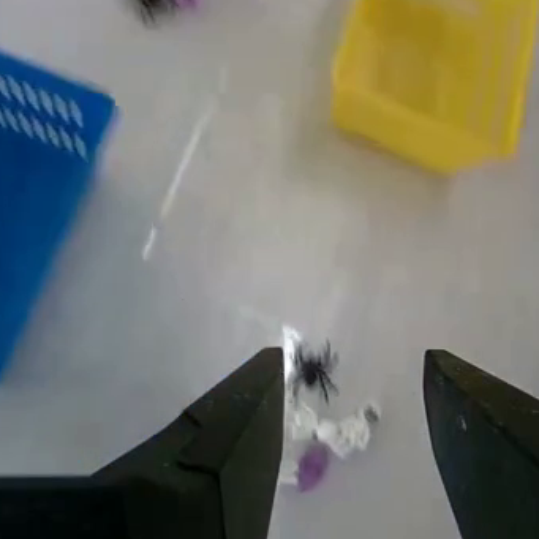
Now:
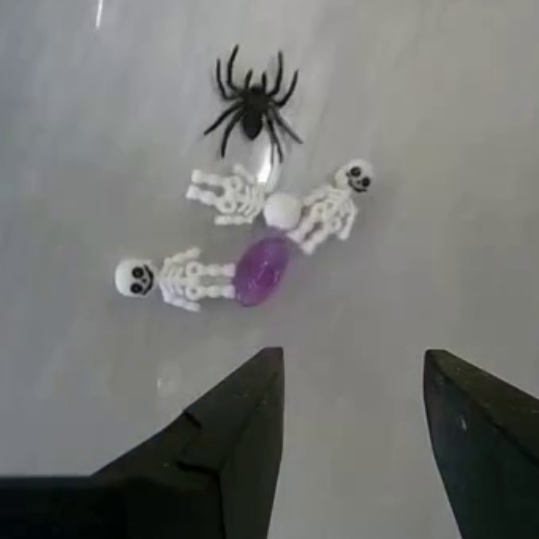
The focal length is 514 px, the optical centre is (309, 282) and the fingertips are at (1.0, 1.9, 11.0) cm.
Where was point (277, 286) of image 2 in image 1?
[322, 479]
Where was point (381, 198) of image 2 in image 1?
[386, 425]
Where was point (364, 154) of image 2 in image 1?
[375, 398]
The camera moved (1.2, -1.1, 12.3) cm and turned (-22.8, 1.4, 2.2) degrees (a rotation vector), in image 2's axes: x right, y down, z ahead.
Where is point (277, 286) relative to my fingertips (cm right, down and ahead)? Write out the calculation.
In image 1: (322, 479)
Lens distortion: small
Without the rotation = (322, 479) rotated by (22.8, -1.4, -2.2) degrees = (312, 265)
Parallax in x = 312 - 277 = 35 px
Pixels from centre = 312 - 309 = 3 px
Depth = (focal length · move right - pixels from centre · move ahead) / parallax = (514 · 1.2 - 3 · 12.3) / 35 = (616.8 - 36.9) / 35 = 579.9 / 35 = 16.6 cm
Right of the camera = (x - centre x) · depth / focal length = (277 - 309) · 16.6 / 514 = -1.0 cm
Down from the camera = (y - centre y) · depth / focal length = (286 - 282) · 16.6 / 514 = 0.1 cm
From the fingertips = (right, down, depth) - fingertips = (-1.0, 0.1, 16.6) - (1.0, 1.9, 11.0) = (-2.0, -1.8, 5.6) cm
Would closing now pinch that exact spot? no
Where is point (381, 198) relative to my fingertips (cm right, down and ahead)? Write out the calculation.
In image 1: (386, 425)
Lens distortion: small
Without the rotation = (386, 425) rotated by (22.8, -1.4, -2.2) degrees = (372, 214)
Parallax in y = 214 - 198 = 16 px
Pixels from centre = 214 - 282 = -68 px
Depth = (focal length · move down - pixels from centre · move ahead) / parallax = (514 · (-1.1) - (-68) · 12.3) / 16 = (-565.4 - (-836.4)) / 16 = 271 / 16 = 16.9 cm
Right of the camera = (x - centre x) · depth / focal length = (381 - 309) · 16.9 / 514 = 2.4 cm
Down from the camera = (y - centre y) · depth / focal length = (198 - 282) · 16.9 / 514 = -2.8 cm
From the fingertips = (right, down, depth) - fingertips = (2.4, -2.8, 16.9) - (1.0, 1.9, 11.0) = (1.4, -4.7, 5.9) cm
Would closing now pinch that exact spot? no
